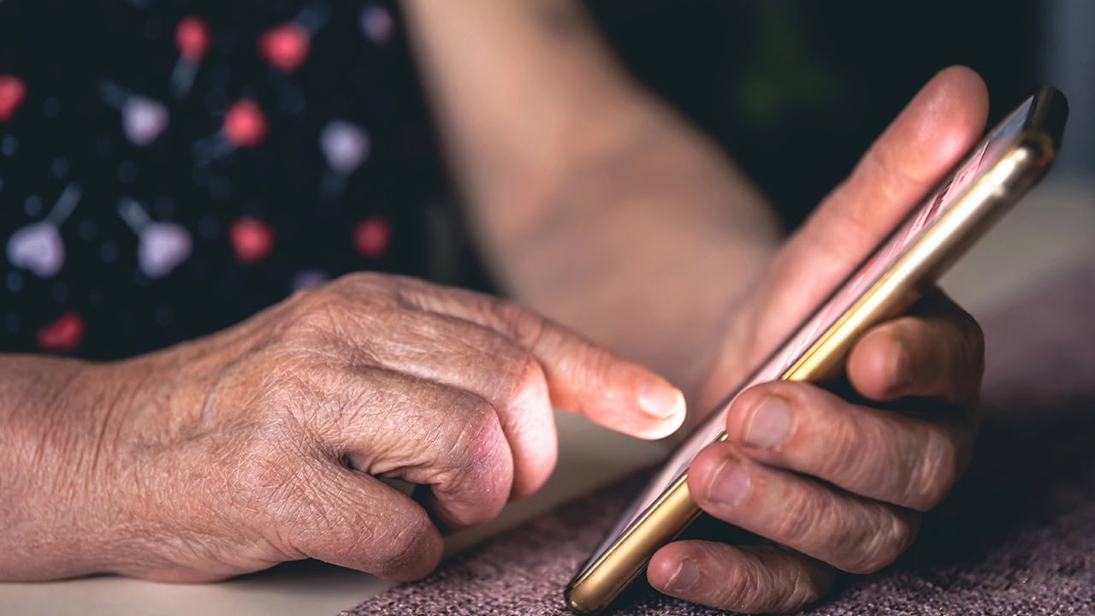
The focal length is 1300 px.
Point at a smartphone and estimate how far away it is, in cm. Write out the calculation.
Location: (841, 323)
Endpoints: (570, 604), (1064, 100)
Size in the image = √((1064 - 570)² + (604 - 100)²) = 706 px
Real size ≈ 14.3 cm
Depth = focal length · real size / size in the image = 1300 · 14.3 / 706 = 26.3 cm
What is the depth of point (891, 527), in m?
0.287
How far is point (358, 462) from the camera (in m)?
0.293
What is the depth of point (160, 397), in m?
0.310
